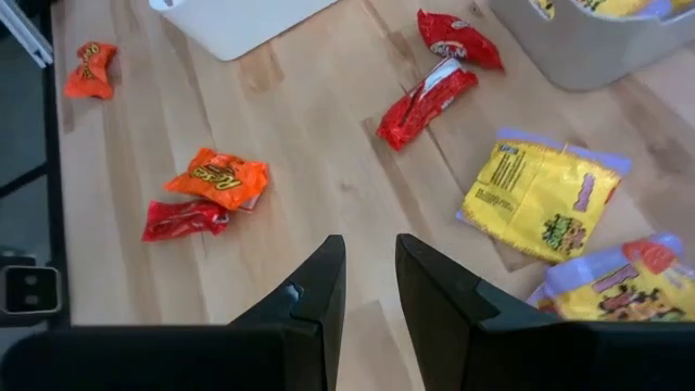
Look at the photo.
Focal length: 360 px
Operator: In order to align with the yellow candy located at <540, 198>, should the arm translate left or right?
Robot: right
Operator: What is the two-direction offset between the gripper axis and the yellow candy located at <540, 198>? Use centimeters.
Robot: right by 11.1 centimeters, then down by 2.6 centimeters
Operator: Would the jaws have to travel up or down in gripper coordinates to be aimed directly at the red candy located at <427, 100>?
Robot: up
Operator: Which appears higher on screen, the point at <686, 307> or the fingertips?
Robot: the fingertips
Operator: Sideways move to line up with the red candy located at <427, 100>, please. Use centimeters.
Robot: right by 4.9 centimeters
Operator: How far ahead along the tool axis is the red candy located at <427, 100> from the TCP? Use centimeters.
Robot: roughly 17.7 centimeters
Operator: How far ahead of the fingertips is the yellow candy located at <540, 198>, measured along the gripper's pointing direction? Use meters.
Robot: roughly 0.112 meters
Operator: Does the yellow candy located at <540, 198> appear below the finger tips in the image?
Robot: no
